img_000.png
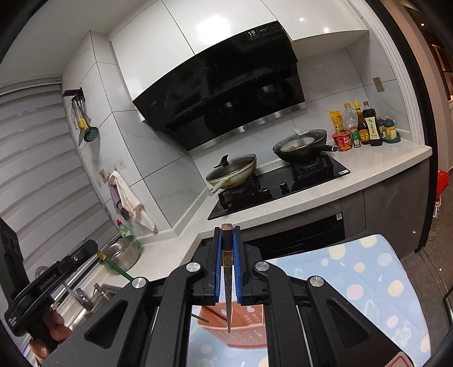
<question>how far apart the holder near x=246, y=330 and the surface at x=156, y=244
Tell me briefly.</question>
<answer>Somewhere around 79 centimetres.</answer>
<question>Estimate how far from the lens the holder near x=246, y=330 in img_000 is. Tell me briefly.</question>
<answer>Approximately 23 centimetres.</answer>
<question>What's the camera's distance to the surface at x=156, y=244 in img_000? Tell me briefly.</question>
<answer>89 centimetres, roughly.</answer>
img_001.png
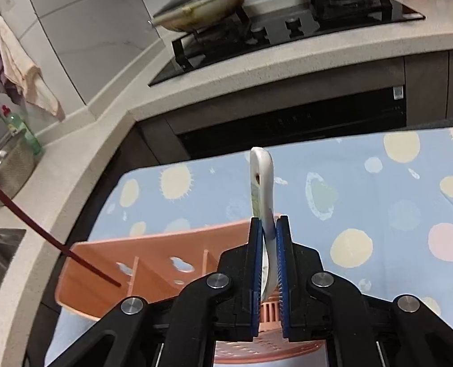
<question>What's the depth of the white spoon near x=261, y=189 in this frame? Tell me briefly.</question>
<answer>Estimated at 11 centimetres.</answer>
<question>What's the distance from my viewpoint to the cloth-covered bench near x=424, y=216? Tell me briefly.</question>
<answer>Roughly 24 centimetres.</answer>
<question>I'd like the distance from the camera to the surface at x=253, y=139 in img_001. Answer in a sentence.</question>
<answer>It's roughly 69 centimetres from the lens.</answer>
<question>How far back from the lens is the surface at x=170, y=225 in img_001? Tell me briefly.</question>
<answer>39 centimetres, roughly.</answer>
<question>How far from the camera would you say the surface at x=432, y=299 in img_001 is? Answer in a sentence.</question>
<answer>The depth is 19 centimetres.</answer>
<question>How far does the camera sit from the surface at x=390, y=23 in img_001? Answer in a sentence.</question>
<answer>Its depth is about 47 centimetres.</answer>
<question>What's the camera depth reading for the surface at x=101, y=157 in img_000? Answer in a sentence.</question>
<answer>I'd estimate 81 centimetres.</answer>
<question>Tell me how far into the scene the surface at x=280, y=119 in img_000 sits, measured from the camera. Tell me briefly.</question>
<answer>Approximately 107 centimetres.</answer>
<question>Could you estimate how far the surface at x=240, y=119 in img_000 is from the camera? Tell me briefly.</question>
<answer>Around 104 centimetres.</answer>
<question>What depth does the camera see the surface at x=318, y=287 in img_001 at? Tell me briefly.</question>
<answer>Depth: 7 centimetres.</answer>
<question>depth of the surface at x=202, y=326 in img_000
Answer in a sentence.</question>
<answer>The camera is 26 centimetres from the surface at x=202, y=326 in img_000.</answer>
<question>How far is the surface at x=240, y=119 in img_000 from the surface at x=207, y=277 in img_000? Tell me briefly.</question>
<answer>About 109 centimetres, straight-line.</answer>
